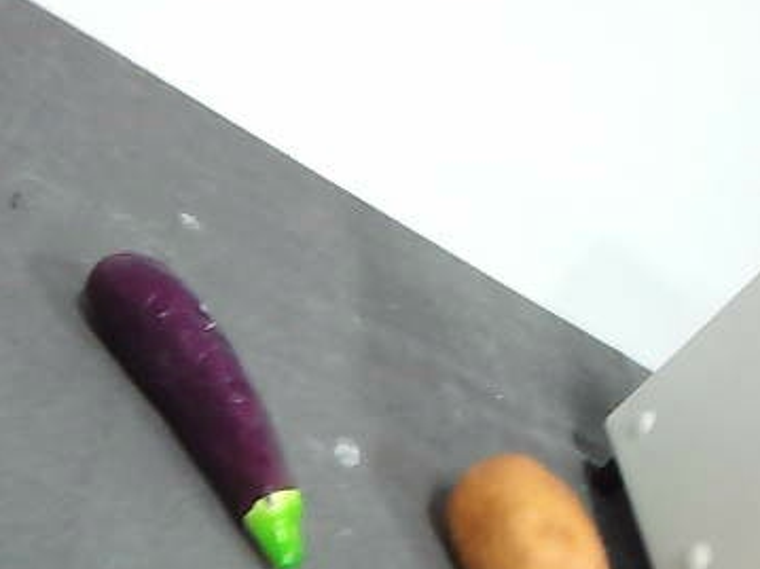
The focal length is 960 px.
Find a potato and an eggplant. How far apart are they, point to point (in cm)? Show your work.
Potato: pixel (526, 540), depth: about 43.5 cm
Eggplant: pixel (193, 396), depth: about 40.5 cm
Offset in the image plane: about 16.1 cm
Depth offset = 43.5 - 40.5 = 3.0 cm
Straight-line distance = sqrt(offset in the image plane^2 + depth offset^2) = sqrt(16.1^2 + 3.0^2) = 16.4 cm
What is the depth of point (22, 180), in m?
0.502
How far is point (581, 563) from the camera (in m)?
0.437
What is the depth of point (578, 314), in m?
0.808
